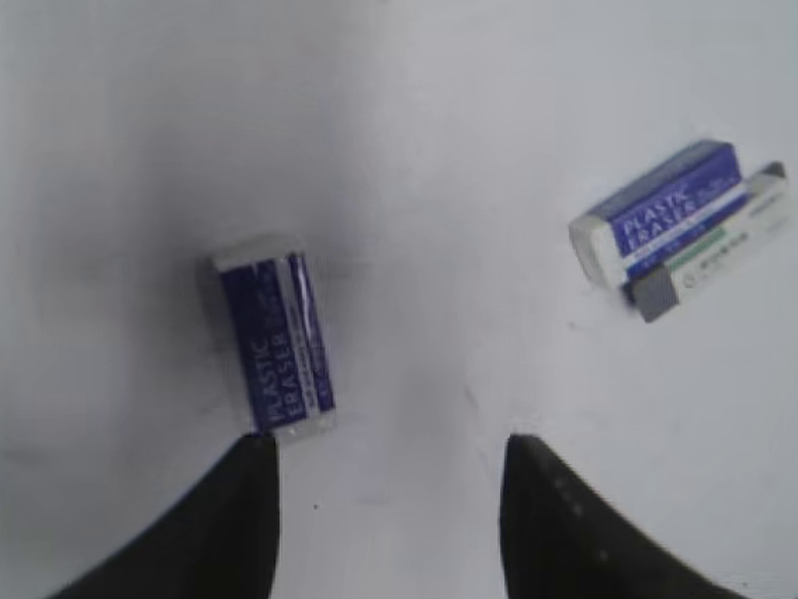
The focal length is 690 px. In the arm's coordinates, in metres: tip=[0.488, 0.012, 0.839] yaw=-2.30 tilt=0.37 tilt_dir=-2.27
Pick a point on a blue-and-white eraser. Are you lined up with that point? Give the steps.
Blue-and-white eraser: pixel (663, 211)
Spot straight below the gripper: (310, 376)
Offset right in the image ≈ 0.100 m
Offset up in the image ≈ 0.032 m
Image right, in the arm's axes = (cos(yaw), sin(yaw)) = (cos(-2.30), sin(-2.30)) = (-0.666, -0.746)
Image up, in the arm's axes = (-sin(yaw), cos(yaw)) = (0.746, -0.666)
Move = offset right × image right + offset up × image up = 0.100 × (-0.666, -0.746) + 0.032 × (0.746, -0.666) = (-0.043, -0.096) m
Target = tip + move = (0.488, 0.012) + (-0.043, -0.096) = (0.445, -0.084) m
Length of the move = √((-0.043)² + (-0.096)²) = 0.105 m
Lined up (within 0.02 m)? 0.105 ≥ 0.02, so no
